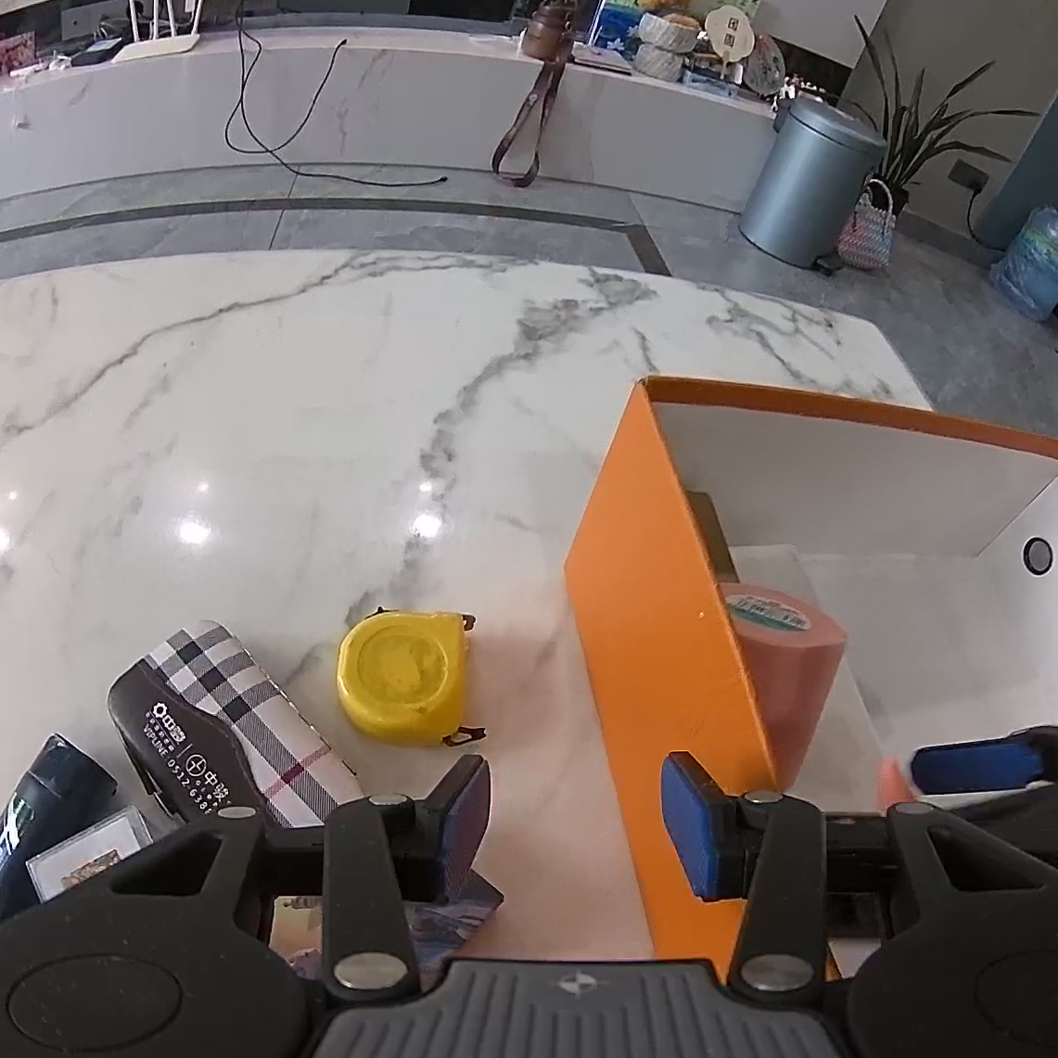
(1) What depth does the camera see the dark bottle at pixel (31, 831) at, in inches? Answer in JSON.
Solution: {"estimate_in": 6.9}
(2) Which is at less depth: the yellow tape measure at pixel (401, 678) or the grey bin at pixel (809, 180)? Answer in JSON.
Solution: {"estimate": "yellow tape measure"}
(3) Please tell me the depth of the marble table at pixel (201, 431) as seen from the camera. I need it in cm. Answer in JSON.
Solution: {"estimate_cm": 32.0}
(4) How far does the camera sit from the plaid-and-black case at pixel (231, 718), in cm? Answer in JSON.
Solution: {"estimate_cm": 23.0}
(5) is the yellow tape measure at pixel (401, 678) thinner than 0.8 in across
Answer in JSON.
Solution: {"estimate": false}
